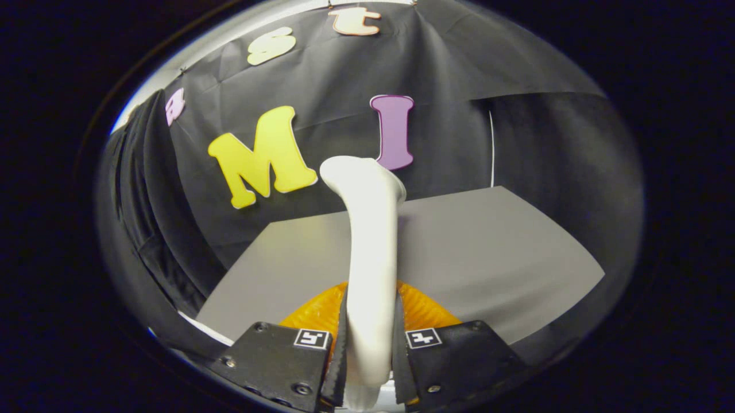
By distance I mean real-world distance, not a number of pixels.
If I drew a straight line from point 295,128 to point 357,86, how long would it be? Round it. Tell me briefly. It's about 0.24 meters.
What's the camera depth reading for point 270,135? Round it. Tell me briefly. About 0.45 meters from the camera.
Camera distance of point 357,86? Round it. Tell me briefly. It's about 0.43 meters away.
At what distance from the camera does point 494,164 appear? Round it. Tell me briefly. Roughly 0.49 meters.
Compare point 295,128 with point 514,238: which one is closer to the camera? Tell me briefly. Point 514,238 is closer.
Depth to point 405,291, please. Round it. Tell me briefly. 0.12 meters from the camera.
